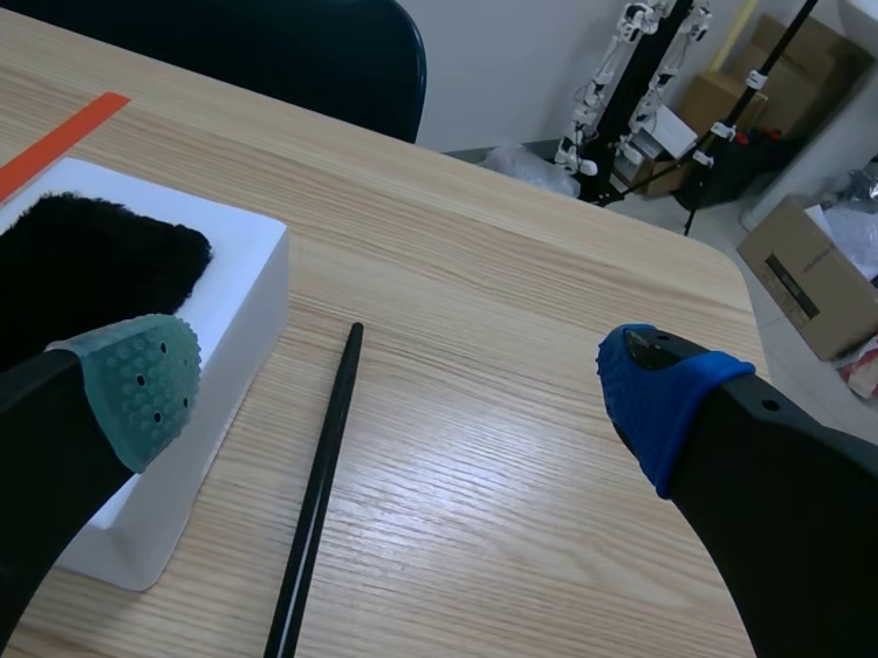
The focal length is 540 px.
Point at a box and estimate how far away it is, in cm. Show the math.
Location: (825, 295)
Opposite edges: (779, 304), (842, 256)
Span in pixels = sqrt((842 - 779)**2 + (304 - 256)**2) = 79 px
True span ~ 23.7 cm
Distance = focal length * true span / span in pixels = 540 * 23.7 / 79 = 162.0 cm
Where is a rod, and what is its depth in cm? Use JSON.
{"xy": [312, 524], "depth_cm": 25.3}
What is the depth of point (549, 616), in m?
0.260
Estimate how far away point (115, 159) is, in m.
0.368
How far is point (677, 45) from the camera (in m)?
1.532
